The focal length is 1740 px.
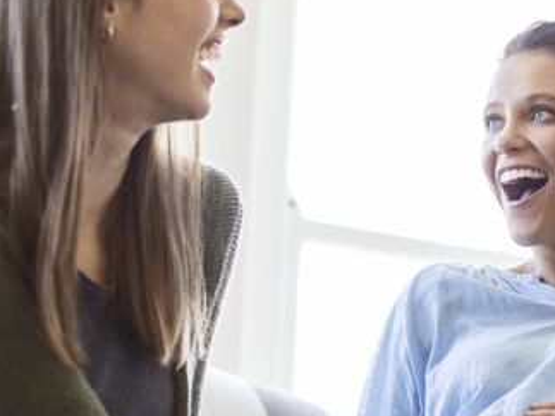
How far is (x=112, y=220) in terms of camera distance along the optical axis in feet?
5.90

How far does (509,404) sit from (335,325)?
47.9 inches

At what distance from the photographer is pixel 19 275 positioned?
156 cm

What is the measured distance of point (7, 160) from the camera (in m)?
1.68

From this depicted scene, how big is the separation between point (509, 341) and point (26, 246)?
659mm

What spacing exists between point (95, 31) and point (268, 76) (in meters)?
1.39

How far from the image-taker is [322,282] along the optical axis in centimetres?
313

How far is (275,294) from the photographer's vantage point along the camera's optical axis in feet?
9.90

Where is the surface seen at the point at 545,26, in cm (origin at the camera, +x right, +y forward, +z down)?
(35, 225, -24)

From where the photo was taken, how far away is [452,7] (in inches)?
134

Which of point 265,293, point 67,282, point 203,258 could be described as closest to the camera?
point 67,282

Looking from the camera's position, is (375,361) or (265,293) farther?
(265,293)

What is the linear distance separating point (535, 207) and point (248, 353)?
934mm

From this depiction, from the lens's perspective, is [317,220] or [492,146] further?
[317,220]

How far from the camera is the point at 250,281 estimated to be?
2.98 m

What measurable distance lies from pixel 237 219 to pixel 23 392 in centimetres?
50

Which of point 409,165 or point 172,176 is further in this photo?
point 409,165

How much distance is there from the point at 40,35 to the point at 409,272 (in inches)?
64.0

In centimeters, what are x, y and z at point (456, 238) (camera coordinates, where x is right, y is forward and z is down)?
(34, 328, 6)

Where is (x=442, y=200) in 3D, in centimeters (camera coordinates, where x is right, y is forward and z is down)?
(31, 330, -1)

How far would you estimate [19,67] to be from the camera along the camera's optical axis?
1.68 m

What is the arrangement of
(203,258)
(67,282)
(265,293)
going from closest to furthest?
(67,282) < (203,258) < (265,293)

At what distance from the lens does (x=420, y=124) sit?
3.32 meters
